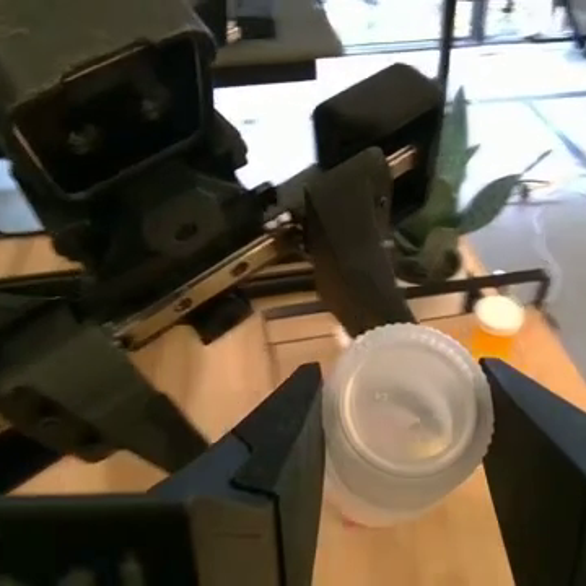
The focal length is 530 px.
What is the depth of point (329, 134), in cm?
18.5
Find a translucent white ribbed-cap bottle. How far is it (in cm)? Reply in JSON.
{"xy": [409, 407], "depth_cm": 10.2}
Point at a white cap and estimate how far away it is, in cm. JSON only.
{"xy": [498, 311], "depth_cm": 30.7}
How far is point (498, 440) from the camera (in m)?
0.09
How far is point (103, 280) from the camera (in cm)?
15.1
